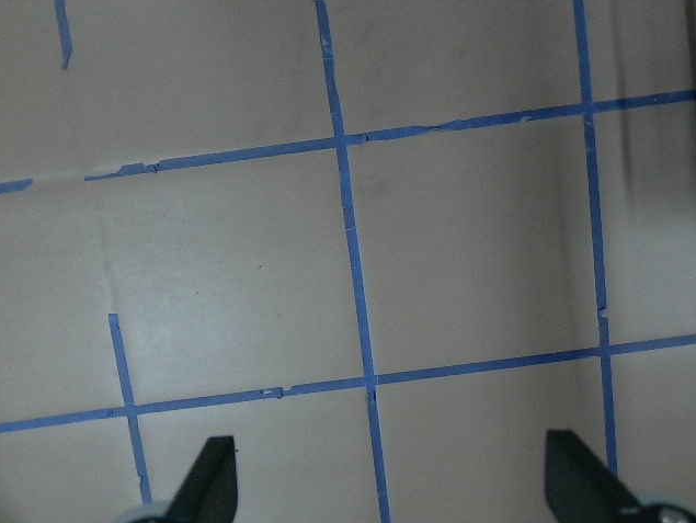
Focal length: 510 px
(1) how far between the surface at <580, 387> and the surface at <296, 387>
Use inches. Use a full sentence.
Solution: The surface at <580, 387> and the surface at <296, 387> are 11.4 in apart.
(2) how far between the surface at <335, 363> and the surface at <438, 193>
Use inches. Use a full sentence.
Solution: The surface at <335, 363> and the surface at <438, 193> are 7.8 in apart.
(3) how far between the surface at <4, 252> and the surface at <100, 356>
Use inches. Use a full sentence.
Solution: The surface at <4, 252> and the surface at <100, 356> are 5.5 in apart.
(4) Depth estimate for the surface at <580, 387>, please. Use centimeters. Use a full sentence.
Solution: From where the picture was taken, the surface at <580, 387> is about 51.9 cm away.
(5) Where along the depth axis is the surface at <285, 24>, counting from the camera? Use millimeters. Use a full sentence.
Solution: From the viewpoint of this photo, the surface at <285, 24> is 479 mm away.
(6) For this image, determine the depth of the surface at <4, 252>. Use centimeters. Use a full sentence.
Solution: The surface at <4, 252> has a depth from the camera of 50.5 cm.
